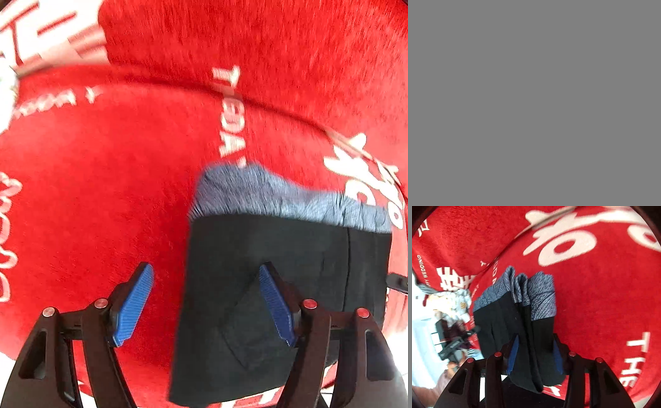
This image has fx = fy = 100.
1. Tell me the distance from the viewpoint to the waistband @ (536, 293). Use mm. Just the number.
119
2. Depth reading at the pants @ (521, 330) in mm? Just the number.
120
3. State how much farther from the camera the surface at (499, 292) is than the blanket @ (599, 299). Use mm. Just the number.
26
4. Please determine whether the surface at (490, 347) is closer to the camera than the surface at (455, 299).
Yep
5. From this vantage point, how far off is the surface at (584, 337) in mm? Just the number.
127
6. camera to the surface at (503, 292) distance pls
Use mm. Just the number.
128
